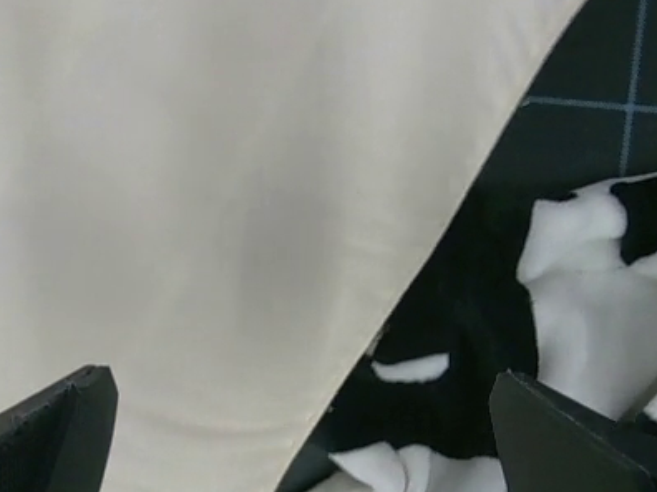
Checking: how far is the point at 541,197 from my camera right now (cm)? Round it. 31 centimetres
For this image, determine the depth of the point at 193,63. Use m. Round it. 0.22 metres
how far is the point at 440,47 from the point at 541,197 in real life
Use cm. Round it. 11 centimetres
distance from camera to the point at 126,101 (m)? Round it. 0.22 metres
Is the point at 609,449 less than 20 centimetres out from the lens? yes
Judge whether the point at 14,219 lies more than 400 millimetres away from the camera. no
